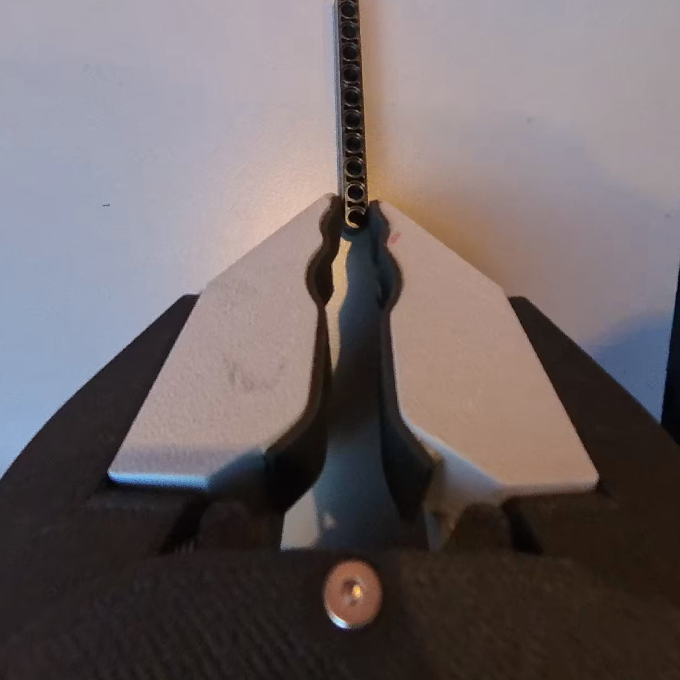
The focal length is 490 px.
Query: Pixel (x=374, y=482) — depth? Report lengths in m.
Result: 0.146m.
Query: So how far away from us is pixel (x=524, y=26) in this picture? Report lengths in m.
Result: 0.164m.
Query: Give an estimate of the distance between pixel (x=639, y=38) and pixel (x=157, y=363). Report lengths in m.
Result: 0.211m.
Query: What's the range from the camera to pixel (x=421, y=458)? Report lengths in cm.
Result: 7.3cm.
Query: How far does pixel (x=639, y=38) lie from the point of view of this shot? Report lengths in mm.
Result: 171mm.
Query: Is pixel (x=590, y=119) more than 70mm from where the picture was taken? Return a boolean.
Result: True
